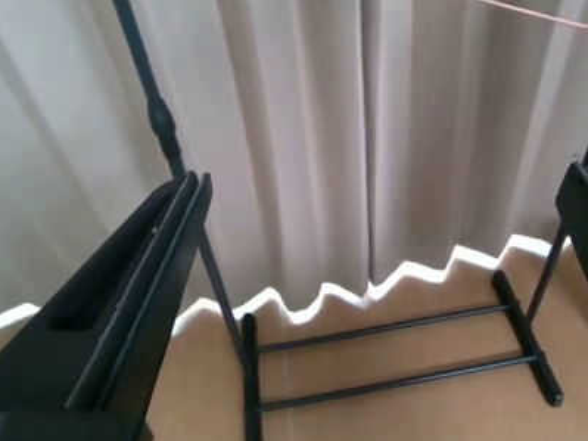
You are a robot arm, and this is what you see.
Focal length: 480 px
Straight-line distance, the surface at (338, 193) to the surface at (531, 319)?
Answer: My estimate is 2.1 feet.
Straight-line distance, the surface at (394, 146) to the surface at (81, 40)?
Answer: My estimate is 2.2 feet.
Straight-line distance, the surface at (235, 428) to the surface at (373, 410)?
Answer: My estimate is 1.2 feet.
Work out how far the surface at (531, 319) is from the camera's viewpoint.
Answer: It's about 4.1 feet away.
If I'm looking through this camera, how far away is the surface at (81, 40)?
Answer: 2.9 feet or so.
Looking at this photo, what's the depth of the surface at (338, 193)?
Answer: The camera is 3.9 feet from the surface at (338, 193).
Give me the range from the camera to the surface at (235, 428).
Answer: The camera is 4.1 feet from the surface at (235, 428).
